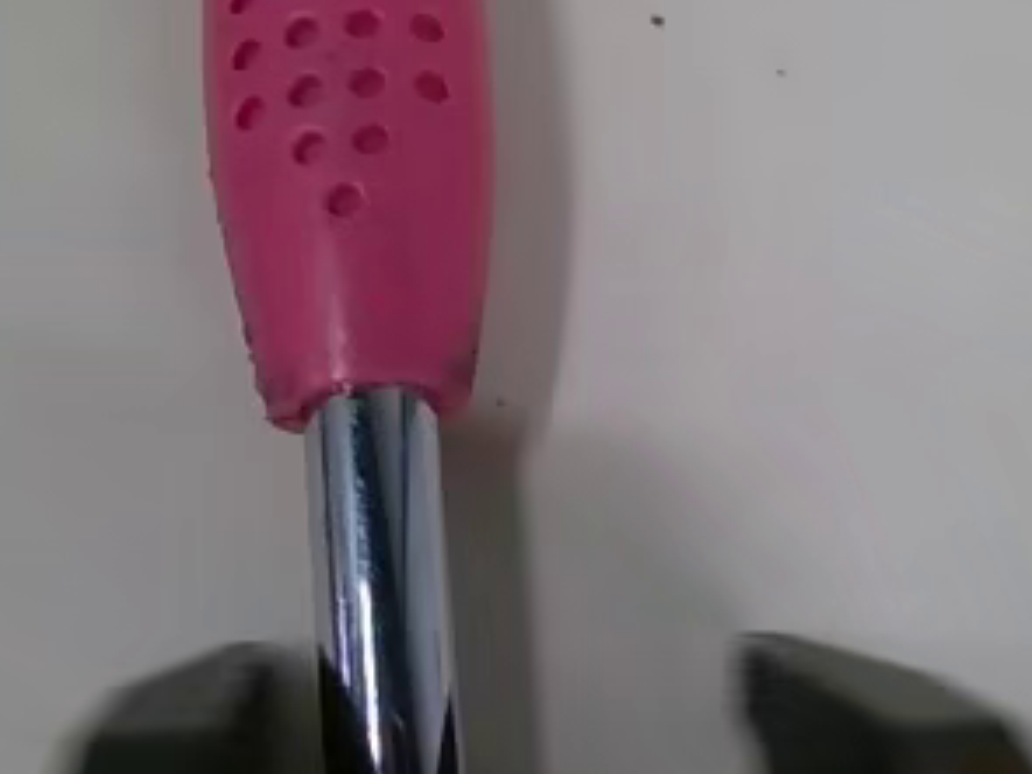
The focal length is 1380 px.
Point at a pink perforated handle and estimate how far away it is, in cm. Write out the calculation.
Pixel: (351, 127)
Opposite edges: (207, 81), (483, 74)
Size in pixels = √((483 - 207)² + (81 - 74)²) = 276 px
Real size ≈ 2.3 cm
Distance from the camera = focal length × real size / size in pixels = 1380 × 2.3 / 276 = 11.5 cm
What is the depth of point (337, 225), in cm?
10.8
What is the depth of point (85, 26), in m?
0.11
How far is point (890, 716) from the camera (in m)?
0.09
